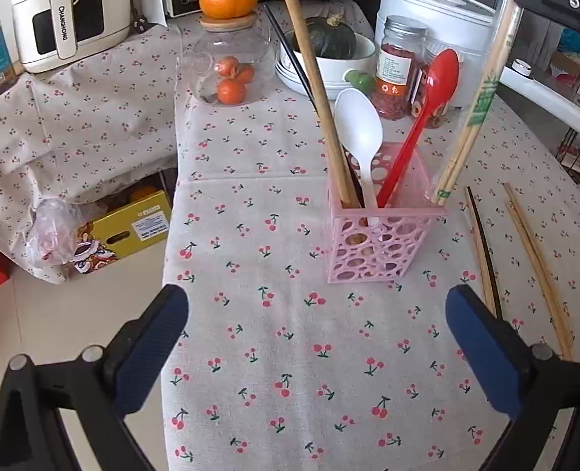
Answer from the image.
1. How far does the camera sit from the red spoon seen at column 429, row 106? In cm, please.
19.5
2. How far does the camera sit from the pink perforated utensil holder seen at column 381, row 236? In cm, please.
21.0
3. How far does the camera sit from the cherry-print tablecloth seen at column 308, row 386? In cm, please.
21.0
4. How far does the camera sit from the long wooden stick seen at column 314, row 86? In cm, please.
19.1
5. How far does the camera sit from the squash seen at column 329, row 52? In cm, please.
37.6
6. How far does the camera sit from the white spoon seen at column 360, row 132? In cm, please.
20.8
